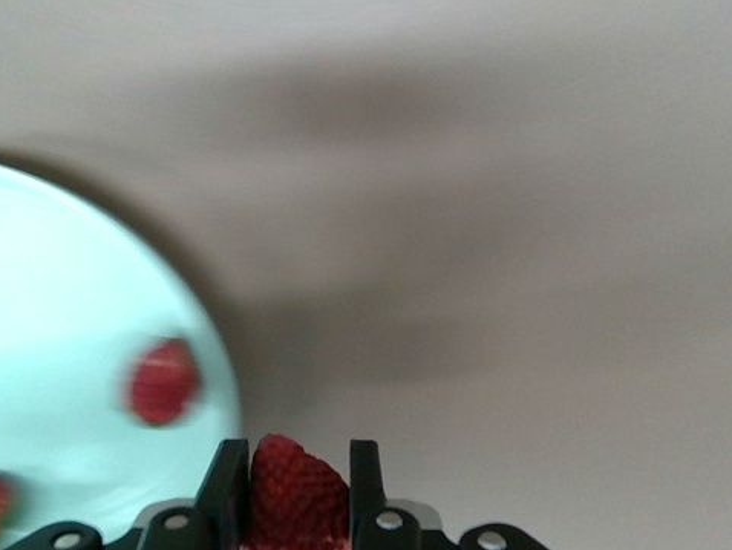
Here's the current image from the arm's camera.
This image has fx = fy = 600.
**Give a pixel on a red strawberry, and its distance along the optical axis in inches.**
[296, 509], 6 in

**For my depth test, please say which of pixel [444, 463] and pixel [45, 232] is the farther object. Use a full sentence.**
Between pixel [444, 463] and pixel [45, 232], the one lying at greater depth is pixel [444, 463].

